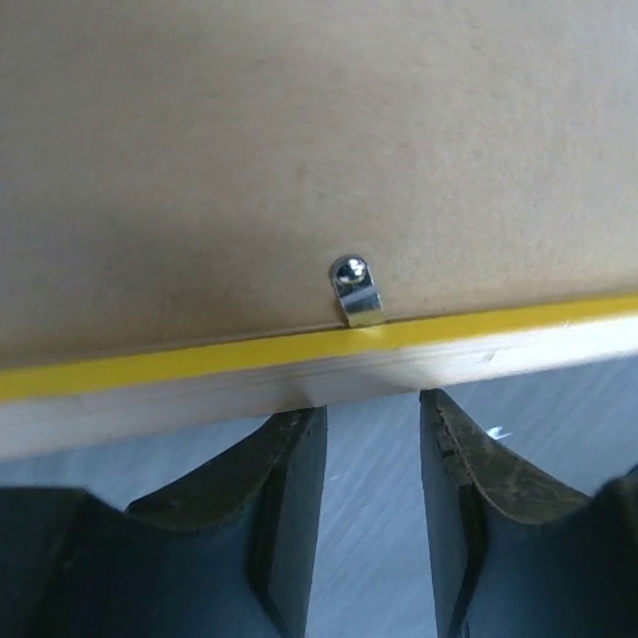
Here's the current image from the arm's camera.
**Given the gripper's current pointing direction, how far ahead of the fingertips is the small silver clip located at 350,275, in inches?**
0.3 inches.

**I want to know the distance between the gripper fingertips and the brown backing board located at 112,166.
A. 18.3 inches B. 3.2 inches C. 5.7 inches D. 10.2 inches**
B.

